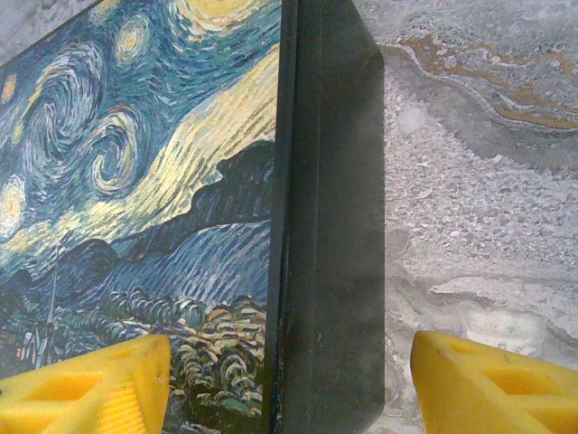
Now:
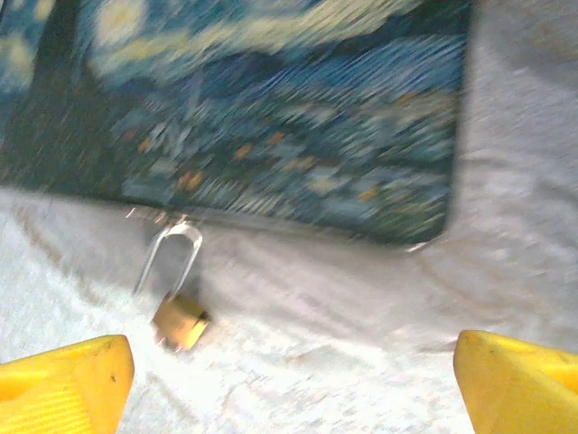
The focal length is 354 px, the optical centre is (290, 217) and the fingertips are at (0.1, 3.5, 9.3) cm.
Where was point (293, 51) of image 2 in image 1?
[121, 242]
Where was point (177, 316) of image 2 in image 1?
out of view
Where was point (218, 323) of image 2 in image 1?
out of view
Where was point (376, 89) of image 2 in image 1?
[186, 299]
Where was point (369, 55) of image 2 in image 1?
[182, 249]
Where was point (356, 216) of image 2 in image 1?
out of view
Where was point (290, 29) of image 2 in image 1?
[120, 213]
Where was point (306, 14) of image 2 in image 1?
[131, 194]
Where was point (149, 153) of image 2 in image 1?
[23, 360]
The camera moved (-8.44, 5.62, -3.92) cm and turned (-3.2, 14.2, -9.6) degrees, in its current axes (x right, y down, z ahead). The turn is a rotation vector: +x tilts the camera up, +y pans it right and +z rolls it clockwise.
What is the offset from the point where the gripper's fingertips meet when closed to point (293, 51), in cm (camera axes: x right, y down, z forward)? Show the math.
Same point in image 1: (121, 242)
Lens distortion: small
Corrected for the turn = (121, 242) rotated by (3.2, -14.2, 9.6) degrees = (-4, 183)
Disparity in x = -4 - 293 = -297 px
Pixels from centre = -4 - 290 = -294 px
Depth = (focal length * move right - pixels from centre * move ahead) / disparity = (354 * (-8.44) - (-294) * (-3.92)) / (-297) = (-2987.76 - 1152.48) / (-297) = -4140.24 / (-297) = 13.9 cm
Right of the camera = (x - centre x) * depth / focal length = (293 - 290) * 13.9 / 354 = 0.1 cm
Down from the camera = (y - centre y) * depth / focal length = (51 - 217) * 13.9 / 354 = -6.5 cm
Offset = (right, down, depth) - fingertips = (0.1, -6.5, 13.9) - (0.1, 3.5, 9.3) = (0.0, -10.0, 4.6) cm
Would the fingertips close on that exact spot? no
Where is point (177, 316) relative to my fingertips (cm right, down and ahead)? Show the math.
Same point in image 1: out of view, so can't triangulate
Estimated depth ≈ 20.3 cm
Right of the camera = (x - centre x) * depth / focal length = (177 - 290) * 20.3 / 354 = -6.5 cm
Down from the camera = (y - centre y) * depth / focal length = (316 - 217) * 20.3 / 354 = 5.7 cm
Offset = (right, down, depth) - fingertips = (-6.5, 5.7, 20.3) - (0.1, 3.5, 9.3) = (-6.6, 2.2, 11.0) cm
Would the fingertips close on that exact spot? no
